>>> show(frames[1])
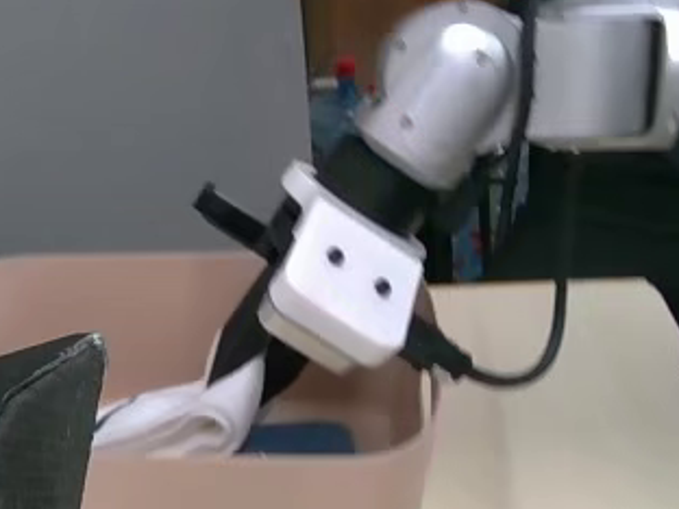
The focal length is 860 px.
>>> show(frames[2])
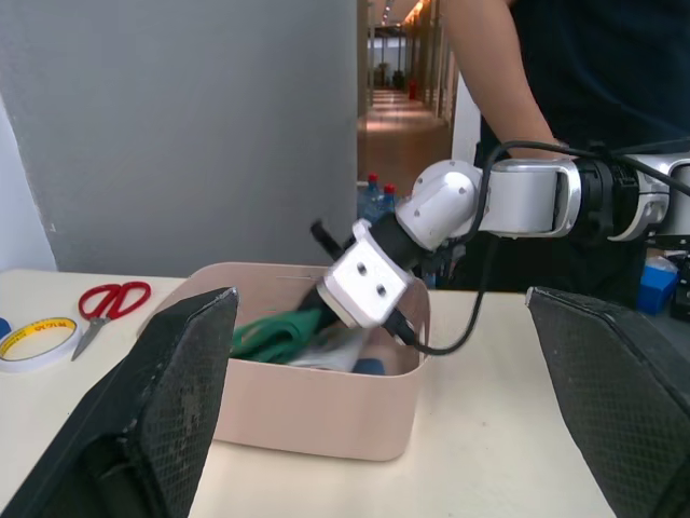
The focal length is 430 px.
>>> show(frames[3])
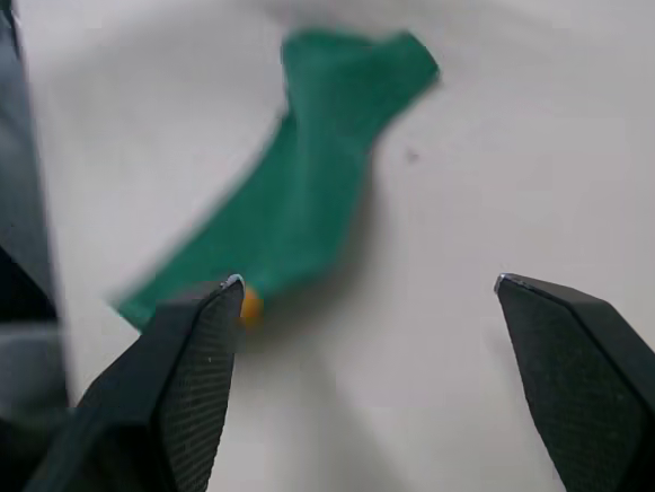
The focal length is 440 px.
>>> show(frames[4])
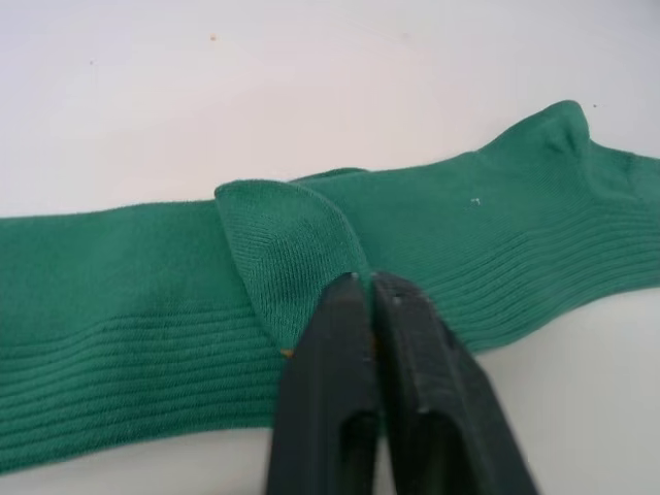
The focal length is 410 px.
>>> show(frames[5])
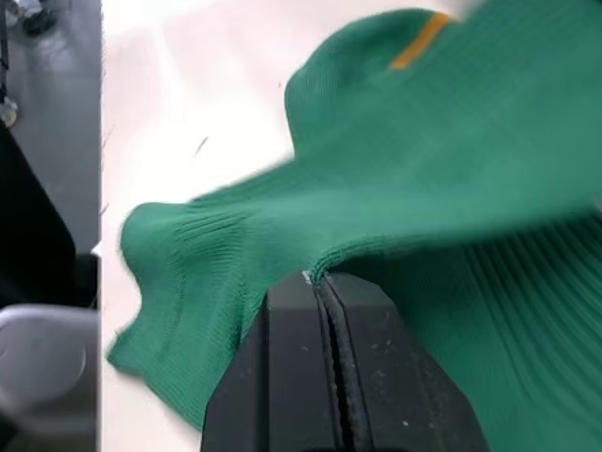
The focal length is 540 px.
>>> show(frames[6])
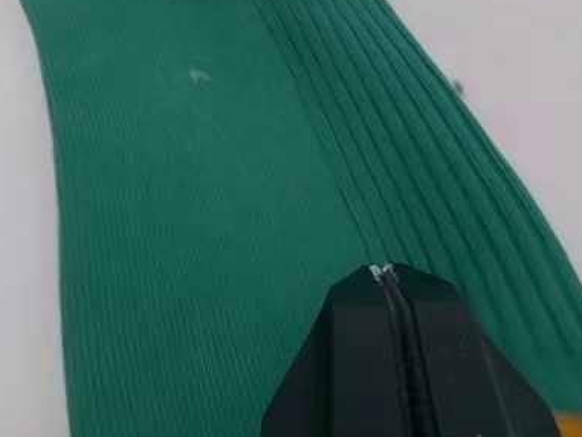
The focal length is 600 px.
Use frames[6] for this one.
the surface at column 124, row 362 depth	92 millimetres
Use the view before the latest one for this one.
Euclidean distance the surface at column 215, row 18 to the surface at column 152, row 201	120 millimetres
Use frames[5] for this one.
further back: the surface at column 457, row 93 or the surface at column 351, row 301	The surface at column 457, row 93
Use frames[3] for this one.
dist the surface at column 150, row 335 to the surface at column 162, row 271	111 millimetres
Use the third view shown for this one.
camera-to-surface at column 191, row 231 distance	185 millimetres
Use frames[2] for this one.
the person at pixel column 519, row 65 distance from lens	522 millimetres
